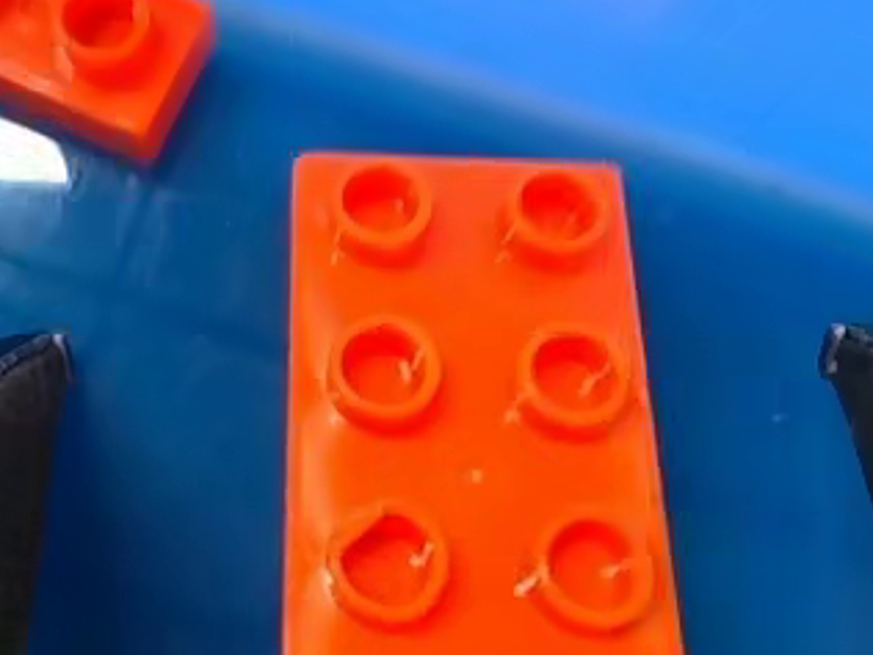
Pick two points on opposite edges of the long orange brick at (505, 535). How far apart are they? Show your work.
True span ≈ 2.9 cm
Edges: (286, 530), (667, 539)
Span in the image = √((667 - 286)² + (539 - 530)²) = 381 px
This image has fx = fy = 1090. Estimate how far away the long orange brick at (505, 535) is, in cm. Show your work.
Distance = focal length × true span / span in the image = 1090 × 2.9 / 381 = 8.3 cm
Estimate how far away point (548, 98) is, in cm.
11.1
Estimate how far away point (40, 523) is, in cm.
9.1
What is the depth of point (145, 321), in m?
0.110
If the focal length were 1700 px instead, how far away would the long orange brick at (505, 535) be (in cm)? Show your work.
Distance = focal length × true span / span in the image = 1700 × 2.9 / 381 = 12.9 cm
